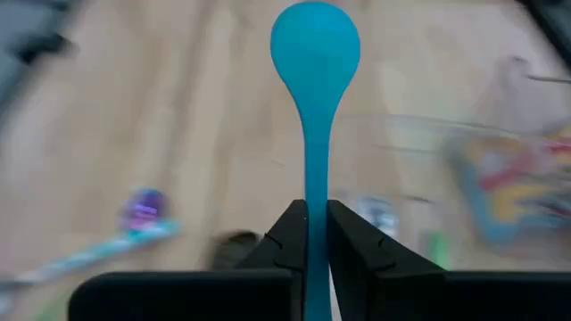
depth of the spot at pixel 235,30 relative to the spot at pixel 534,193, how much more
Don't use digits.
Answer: sixteen centimetres
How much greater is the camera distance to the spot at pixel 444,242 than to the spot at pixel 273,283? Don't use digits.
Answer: twenty-five centimetres
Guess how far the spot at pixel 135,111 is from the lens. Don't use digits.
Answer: thirty-three centimetres
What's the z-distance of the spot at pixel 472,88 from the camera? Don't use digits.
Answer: forty centimetres
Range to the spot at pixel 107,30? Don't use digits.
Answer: thirty-nine centimetres
